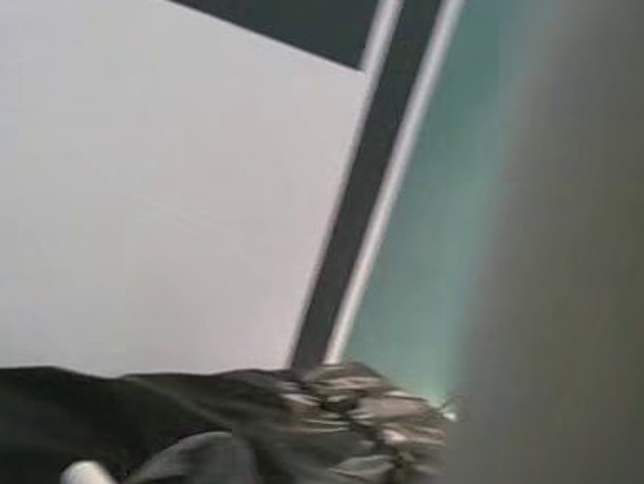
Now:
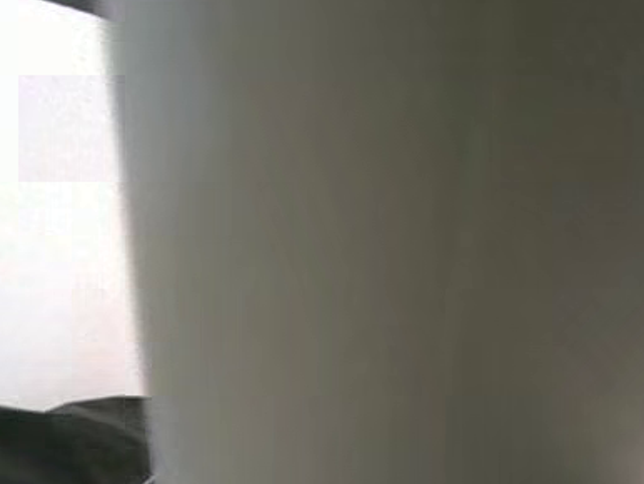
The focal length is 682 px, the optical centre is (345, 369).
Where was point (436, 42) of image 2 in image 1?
out of view
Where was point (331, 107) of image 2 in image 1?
out of view
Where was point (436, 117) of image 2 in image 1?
out of view
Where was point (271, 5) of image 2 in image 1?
out of view
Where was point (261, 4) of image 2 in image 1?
out of view
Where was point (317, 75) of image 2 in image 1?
out of view
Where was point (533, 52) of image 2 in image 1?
out of view
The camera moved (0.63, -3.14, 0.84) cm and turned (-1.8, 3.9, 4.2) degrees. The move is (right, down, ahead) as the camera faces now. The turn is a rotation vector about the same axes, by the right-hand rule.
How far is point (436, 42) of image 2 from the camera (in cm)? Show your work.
Same point in image 1: out of view, so can't triangulate
Estimated depth ≈ 4.7 cm
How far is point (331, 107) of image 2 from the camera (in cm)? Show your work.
Same point in image 1: out of view, so can't triangulate
Estimated depth ≈ 5.0 cm
